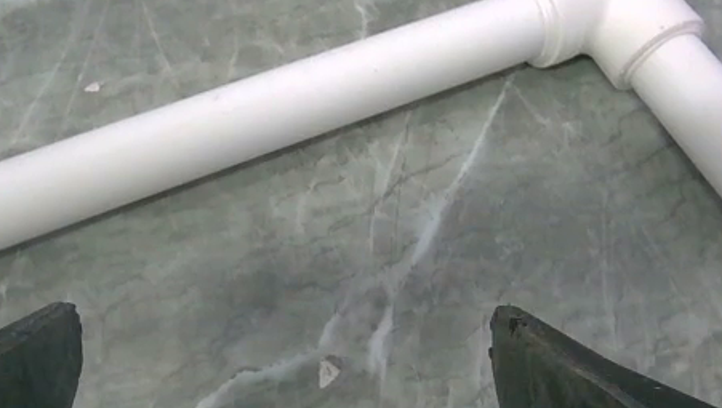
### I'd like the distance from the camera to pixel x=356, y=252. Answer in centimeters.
22.4

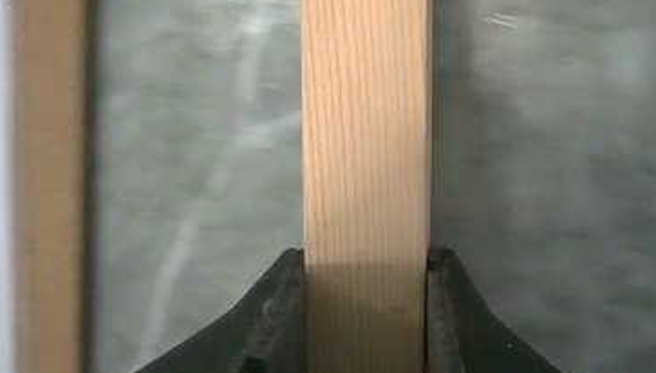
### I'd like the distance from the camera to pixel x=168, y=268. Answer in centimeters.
17.3

